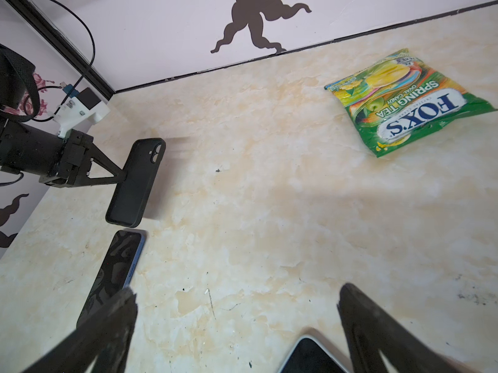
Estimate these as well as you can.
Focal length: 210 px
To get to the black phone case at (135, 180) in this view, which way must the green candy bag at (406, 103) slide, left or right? left
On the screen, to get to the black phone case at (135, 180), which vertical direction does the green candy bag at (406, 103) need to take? down
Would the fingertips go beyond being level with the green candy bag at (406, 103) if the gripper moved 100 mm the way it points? no
